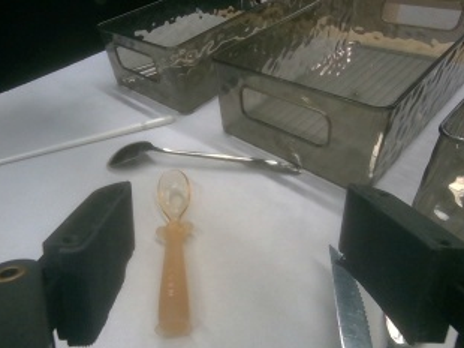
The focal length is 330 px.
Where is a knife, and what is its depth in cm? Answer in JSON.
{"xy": [349, 306], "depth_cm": 17.3}
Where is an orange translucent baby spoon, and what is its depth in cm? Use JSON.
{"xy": [174, 186], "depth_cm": 28.2}
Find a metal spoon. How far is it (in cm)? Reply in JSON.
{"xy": [132, 152], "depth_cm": 31.9}
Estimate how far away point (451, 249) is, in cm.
6.8
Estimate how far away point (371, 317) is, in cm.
18.2
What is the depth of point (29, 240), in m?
0.259
